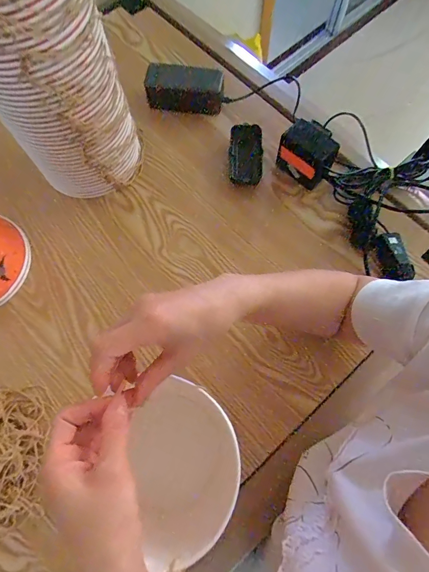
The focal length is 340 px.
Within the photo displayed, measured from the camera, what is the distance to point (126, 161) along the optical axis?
1.741ft

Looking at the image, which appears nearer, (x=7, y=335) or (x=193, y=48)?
(x=7, y=335)

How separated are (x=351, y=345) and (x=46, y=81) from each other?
46.2cm

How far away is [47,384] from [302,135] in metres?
0.51

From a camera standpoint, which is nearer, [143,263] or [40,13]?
[40,13]

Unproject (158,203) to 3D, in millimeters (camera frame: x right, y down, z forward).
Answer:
(-91, -135, 556)

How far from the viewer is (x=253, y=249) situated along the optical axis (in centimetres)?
53.5

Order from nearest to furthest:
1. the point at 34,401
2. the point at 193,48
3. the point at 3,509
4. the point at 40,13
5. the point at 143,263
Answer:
1. the point at 40,13
2. the point at 3,509
3. the point at 34,401
4. the point at 143,263
5. the point at 193,48

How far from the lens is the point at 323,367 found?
1.486 feet

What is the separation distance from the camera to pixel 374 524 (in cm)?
26.6

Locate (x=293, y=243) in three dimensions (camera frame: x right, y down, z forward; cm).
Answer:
(12.5, -6.7, 53.6)

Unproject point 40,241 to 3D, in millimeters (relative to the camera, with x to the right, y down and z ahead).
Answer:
(-272, -70, 534)

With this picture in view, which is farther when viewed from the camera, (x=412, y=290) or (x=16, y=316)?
(x=16, y=316)

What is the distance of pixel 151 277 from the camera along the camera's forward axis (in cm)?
50.9

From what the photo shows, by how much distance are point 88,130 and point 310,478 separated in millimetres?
486

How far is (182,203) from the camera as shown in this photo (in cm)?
55.4

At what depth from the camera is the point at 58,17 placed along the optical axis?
320 mm

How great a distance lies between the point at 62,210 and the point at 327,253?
427 millimetres

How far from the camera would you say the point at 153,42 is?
0.69 metres

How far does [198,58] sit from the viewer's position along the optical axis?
0.68 metres

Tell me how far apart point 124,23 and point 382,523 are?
2.870 ft

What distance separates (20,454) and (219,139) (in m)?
0.55

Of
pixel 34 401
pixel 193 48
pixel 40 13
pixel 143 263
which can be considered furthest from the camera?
pixel 193 48
